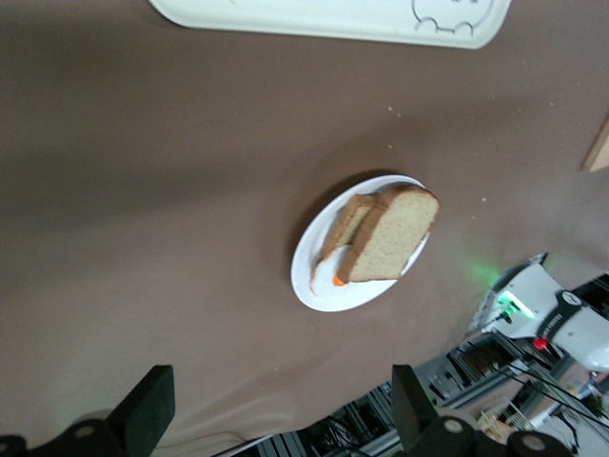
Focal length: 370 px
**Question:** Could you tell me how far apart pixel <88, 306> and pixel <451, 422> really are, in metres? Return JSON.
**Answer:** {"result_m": 0.371}

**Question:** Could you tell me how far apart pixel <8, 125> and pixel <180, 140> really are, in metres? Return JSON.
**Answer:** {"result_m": 0.119}

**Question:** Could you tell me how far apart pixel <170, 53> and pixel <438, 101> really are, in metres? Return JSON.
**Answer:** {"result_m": 0.304}

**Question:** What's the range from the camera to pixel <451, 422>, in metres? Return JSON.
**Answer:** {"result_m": 0.105}

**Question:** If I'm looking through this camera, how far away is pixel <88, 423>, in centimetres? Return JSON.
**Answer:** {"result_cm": 10.7}

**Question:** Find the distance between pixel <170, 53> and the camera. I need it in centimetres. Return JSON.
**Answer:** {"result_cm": 28.1}

